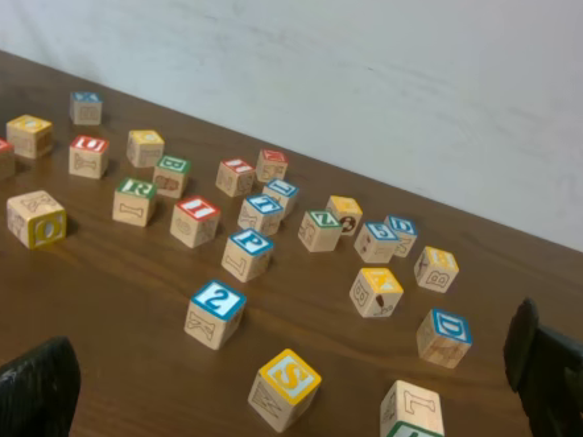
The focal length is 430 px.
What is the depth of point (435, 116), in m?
0.56
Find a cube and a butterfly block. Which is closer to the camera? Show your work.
Cube: pixel (34, 211), depth: about 31.7 cm
Butterfly block: pixel (197, 215), depth: about 36.6 cm
Compare the depths: 31.7 < 36.6
Closer: cube
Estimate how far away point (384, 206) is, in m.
0.56
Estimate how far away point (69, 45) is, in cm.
61.2
